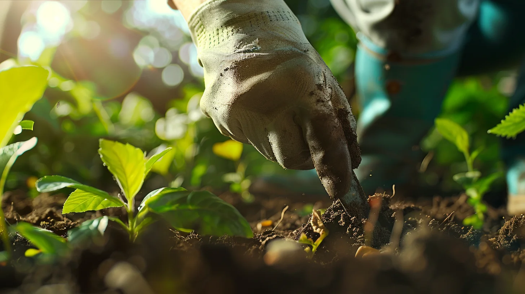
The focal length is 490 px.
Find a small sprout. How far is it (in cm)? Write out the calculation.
Position in the image: (316, 229)
Endpoints: (308, 257), (318, 212)
Size in pixels = sqrt((318 - 308)^2 + (257 - 212)^2) = 46 px
Actual size ≈ 4.0 cm
Depth = focal length * actual size / size in pixels = 490 * 4.0 / 46 = 42.6 cm
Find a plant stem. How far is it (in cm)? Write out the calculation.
Position in the image: (131, 223)
Endpoints: (129, 205), (132, 241)
Size in pixels = sqrt((132 - 129)^2 + (241 - 205)^2) = 36 px
Actual size ≈ 3.0 cm
Depth = focal length * actual size / size in pixels = 490 * 3.0 / 36 = 40.8 cm
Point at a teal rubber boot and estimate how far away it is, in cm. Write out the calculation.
Position in the image: (396, 111)
Endpoints: (380, 188), (409, 56)
Size in pixels = sqrt((409 - 380)^2 + (188 - 56)^2) = 135 px
Actual size ≈ 21.5 cm
Depth = focal length * actual size / size in pixels = 490 * 21.5 / 135 = 78.0 cm
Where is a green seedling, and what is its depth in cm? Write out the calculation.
Position in the image: (154, 202)
Endpoints: (38, 180), (248, 226)
Size in pixels = sqrt((248 - 38)^2 + (226 - 180)^2) = 215 px
Actual size ≈ 16.7 cm
Depth = focal length * actual size / size in pixels = 490 * 16.7 / 215 = 38.1 cm
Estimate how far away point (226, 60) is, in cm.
46.2
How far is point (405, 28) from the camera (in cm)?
63.5
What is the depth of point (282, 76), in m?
0.431
